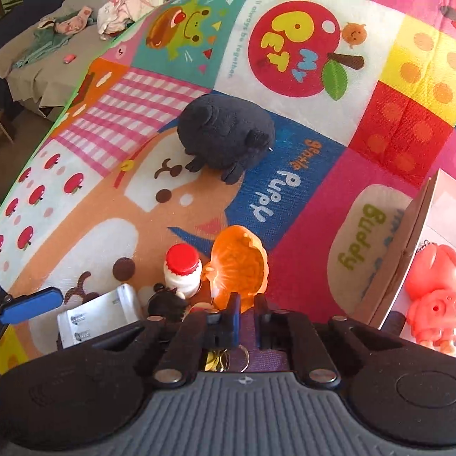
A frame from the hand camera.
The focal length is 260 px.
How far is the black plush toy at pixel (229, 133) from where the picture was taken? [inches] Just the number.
8.1
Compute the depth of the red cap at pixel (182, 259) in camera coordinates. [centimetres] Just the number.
16.0
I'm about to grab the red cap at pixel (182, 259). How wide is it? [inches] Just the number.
0.8
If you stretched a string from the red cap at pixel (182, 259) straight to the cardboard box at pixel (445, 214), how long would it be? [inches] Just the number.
9.1
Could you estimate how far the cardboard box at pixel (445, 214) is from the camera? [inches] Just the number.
7.5
